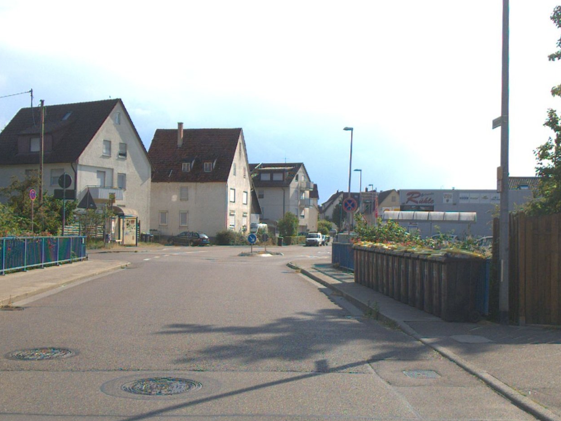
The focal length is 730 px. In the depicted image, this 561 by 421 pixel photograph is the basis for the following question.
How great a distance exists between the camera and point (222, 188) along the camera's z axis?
262ft

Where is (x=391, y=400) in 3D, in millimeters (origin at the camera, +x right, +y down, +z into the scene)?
(1066, 1742, 6997)

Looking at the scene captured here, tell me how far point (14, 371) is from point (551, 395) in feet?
18.4

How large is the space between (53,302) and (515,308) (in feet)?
29.4

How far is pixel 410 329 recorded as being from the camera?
11.5 m

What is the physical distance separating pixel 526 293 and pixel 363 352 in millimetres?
3994

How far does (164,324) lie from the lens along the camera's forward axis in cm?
1166

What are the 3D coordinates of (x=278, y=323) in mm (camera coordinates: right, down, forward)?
(-42, 1797, 12122)

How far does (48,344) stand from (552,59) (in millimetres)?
20178

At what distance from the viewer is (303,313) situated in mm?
14008

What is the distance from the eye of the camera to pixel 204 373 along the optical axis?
26.5 ft

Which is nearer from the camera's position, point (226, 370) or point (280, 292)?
point (226, 370)

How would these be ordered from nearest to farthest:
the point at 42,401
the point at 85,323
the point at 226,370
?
the point at 42,401 < the point at 226,370 < the point at 85,323

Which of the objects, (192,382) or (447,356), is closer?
(192,382)

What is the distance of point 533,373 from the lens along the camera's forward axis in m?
8.04

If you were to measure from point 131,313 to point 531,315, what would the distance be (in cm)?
687

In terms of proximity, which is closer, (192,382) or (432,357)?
(192,382)

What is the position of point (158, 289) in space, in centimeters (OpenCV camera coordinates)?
(-299, 185, 1780)

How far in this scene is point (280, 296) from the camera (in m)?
17.0

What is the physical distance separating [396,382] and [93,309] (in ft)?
24.4

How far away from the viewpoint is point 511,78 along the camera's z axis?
11981 millimetres

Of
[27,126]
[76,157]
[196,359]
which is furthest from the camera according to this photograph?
[27,126]

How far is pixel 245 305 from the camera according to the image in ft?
48.7
